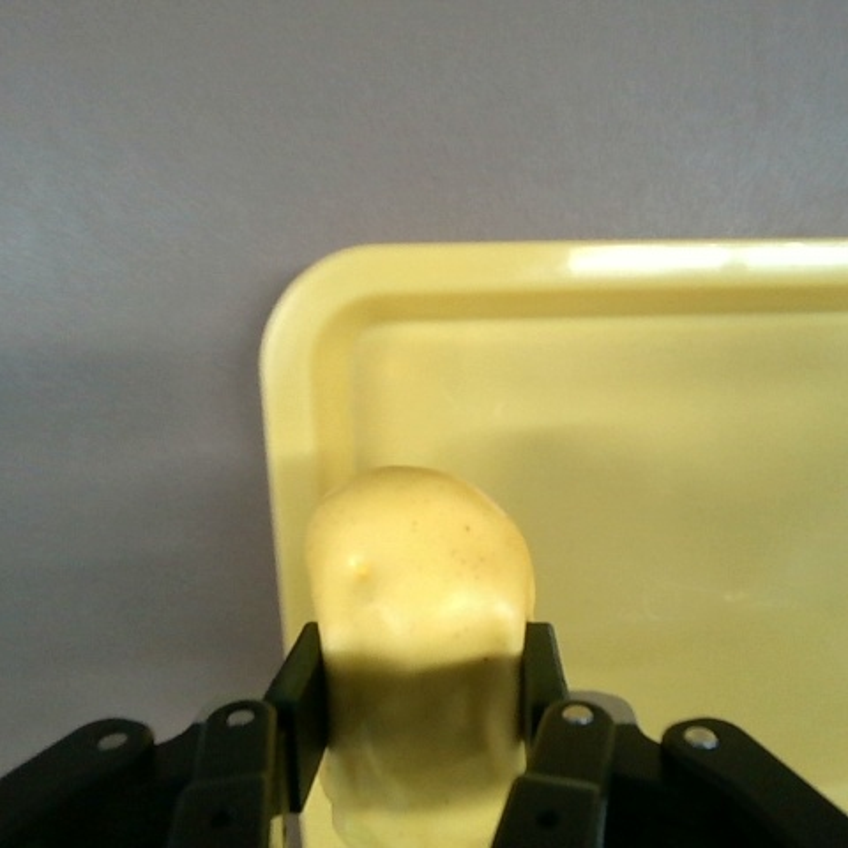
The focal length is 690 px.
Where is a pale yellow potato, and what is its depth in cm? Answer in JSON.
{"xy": [417, 557], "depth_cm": 13.9}
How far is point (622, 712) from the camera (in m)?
0.156
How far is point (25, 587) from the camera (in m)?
0.233
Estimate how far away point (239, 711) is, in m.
0.119
